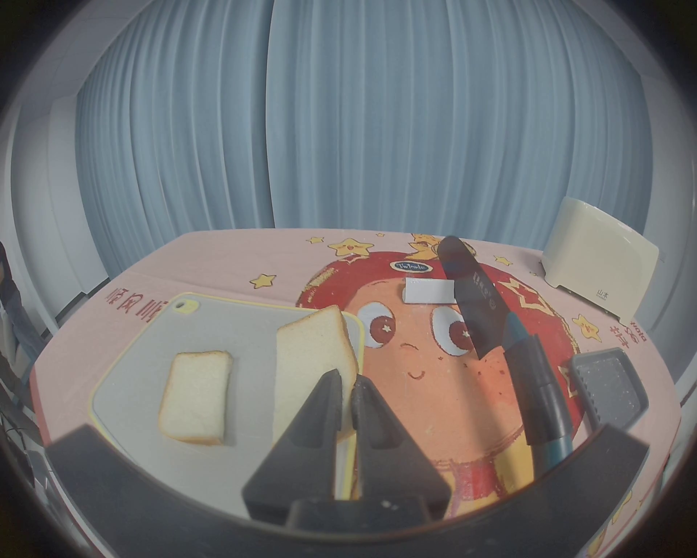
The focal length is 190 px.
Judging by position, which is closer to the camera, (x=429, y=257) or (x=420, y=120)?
(x=429, y=257)

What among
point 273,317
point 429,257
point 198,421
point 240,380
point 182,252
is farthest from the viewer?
point 182,252

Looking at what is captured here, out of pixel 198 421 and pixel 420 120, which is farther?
pixel 420 120

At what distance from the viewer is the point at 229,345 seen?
153mm

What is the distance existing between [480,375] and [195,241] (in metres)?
0.59

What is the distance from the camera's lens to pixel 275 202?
84.1cm

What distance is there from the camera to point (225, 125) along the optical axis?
664mm

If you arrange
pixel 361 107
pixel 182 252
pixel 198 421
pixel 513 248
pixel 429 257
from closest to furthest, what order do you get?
pixel 198 421, pixel 429 257, pixel 182 252, pixel 513 248, pixel 361 107

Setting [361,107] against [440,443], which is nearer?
[440,443]

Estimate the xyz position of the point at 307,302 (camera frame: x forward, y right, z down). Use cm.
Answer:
(21.2, -4.6, 2.6)

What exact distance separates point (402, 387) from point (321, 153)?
2.955 ft

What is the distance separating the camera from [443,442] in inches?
3.57

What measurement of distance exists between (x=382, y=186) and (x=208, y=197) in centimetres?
97.1

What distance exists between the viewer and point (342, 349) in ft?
0.31

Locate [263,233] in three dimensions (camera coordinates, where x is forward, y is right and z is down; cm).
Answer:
(41.5, -19.9, -10.7)

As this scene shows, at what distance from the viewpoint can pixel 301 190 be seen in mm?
840

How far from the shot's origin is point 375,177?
2.577 ft

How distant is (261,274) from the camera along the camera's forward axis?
0.864 feet

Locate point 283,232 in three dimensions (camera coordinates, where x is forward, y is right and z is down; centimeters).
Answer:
(41.7, -14.9, -10.8)

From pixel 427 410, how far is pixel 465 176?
0.98 m

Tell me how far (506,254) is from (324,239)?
0.40m

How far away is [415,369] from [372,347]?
0.04m

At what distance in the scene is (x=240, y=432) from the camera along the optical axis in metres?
0.09
